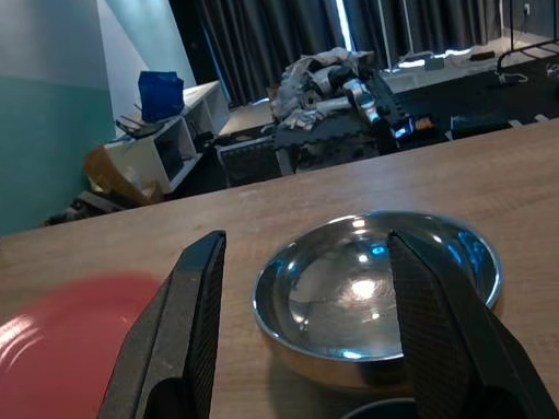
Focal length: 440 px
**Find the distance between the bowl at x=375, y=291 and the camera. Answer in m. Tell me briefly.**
The bowl at x=375, y=291 sits 0.332 meters from the camera.

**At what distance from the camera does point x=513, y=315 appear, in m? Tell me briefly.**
Seen from the camera, point x=513, y=315 lies at a depth of 0.329 meters.

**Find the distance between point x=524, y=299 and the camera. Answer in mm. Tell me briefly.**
Point x=524, y=299 sits 340 millimeters from the camera.

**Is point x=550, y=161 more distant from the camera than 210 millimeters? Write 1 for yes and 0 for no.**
1

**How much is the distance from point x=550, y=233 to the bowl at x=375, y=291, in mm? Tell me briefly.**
The distance separating point x=550, y=233 and the bowl at x=375, y=291 is roughly 185 millimeters.

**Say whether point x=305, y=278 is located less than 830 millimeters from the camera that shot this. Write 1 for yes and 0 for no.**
1

